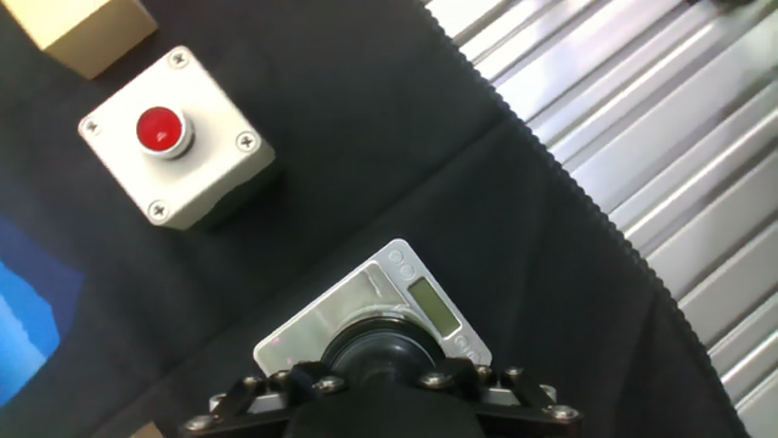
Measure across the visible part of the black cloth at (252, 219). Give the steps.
Actual span: about 41.6 cm
Edge pixels: (10, 219), (605, 219)
Span in pixels = 605 - 10 = 595 px
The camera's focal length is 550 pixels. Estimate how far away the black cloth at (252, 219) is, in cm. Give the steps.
Depth = focal length * actual span / span in pixels = 550 * 41.6 / 595 = 38.5 cm
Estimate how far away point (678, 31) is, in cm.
40.9
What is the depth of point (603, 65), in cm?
40.4
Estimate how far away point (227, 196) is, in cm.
34.1
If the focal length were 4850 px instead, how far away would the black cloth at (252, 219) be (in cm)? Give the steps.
Depth = focal length * actual span / span in pixels = 4850 * 41.6 / 595 = 339.1 cm
